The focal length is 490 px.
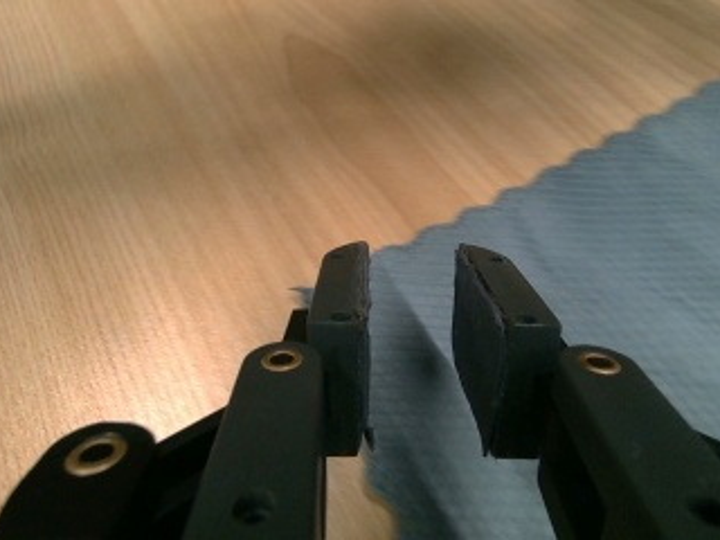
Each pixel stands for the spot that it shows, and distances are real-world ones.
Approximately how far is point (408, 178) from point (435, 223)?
1.8cm

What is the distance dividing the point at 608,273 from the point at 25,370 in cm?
15.1

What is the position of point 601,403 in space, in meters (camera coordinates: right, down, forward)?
(0.030, 0.017, 0.060)

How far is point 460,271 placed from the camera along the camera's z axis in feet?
0.313

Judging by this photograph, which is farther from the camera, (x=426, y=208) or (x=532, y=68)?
(x=532, y=68)

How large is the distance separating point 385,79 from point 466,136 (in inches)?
1.46

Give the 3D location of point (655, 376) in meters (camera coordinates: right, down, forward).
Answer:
(0.070, 0.025, 0.114)

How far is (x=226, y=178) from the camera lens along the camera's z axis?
15.0 centimetres

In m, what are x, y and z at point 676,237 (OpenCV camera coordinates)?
(0.088, -0.009, 0.133)

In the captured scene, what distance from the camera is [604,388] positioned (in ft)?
0.207

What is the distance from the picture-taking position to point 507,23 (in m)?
0.182

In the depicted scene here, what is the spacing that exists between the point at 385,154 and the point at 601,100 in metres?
0.076

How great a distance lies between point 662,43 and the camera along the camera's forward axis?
17.3 centimetres

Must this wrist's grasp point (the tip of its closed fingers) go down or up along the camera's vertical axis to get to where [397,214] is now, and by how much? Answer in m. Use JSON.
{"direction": "up", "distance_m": 0.022}

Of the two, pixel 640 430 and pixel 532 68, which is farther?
pixel 532 68

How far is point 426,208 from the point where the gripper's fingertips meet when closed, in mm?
39

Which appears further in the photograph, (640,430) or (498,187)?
(498,187)

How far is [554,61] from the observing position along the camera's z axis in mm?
170

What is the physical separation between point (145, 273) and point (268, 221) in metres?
0.036

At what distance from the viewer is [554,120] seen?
6.15 inches

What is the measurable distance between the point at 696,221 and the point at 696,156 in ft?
0.083

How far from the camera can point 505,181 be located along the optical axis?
14.5 centimetres

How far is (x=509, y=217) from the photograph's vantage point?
13.8 centimetres

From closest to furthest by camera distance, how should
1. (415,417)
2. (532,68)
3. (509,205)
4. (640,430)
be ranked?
1. (640,430)
2. (415,417)
3. (509,205)
4. (532,68)

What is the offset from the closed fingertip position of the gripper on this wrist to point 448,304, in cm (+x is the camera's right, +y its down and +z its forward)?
(1.1, 0.3, 1.4)

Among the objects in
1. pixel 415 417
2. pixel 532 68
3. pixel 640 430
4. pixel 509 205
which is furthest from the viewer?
pixel 532 68

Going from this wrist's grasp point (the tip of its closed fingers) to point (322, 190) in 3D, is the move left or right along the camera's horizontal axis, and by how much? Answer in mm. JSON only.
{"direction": "left", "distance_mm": 23}
